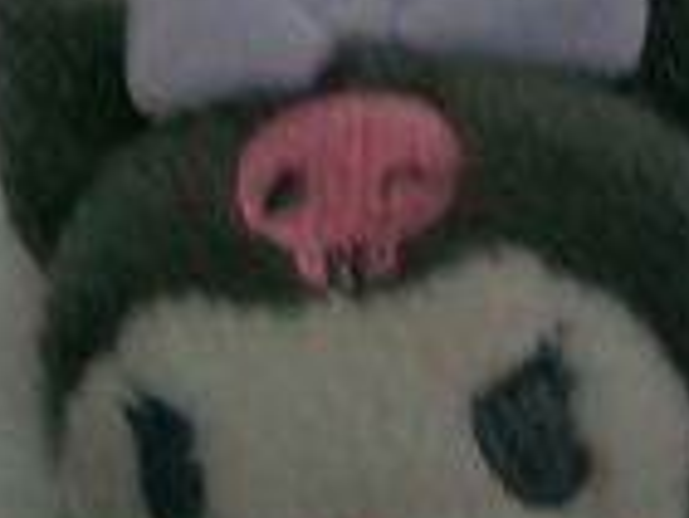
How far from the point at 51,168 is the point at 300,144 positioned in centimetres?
3.4

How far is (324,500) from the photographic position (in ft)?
0.262

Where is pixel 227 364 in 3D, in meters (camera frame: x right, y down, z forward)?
(-0.009, 0.008, 0.082)

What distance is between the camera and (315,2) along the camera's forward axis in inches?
3.73

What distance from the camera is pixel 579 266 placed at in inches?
3.15

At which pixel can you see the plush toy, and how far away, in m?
(393, 378), 0.079 m

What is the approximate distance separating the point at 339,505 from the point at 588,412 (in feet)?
0.063

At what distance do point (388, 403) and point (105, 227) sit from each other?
0.093 feet

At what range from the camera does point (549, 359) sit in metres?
0.079

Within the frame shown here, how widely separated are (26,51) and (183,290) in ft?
0.136

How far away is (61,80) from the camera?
108mm

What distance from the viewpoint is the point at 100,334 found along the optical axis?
86 mm

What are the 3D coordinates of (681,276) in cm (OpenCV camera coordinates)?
(2.5, 0.1, 8.2)

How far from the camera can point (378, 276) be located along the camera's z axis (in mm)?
81

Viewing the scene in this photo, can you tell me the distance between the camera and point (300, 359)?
3.17 inches
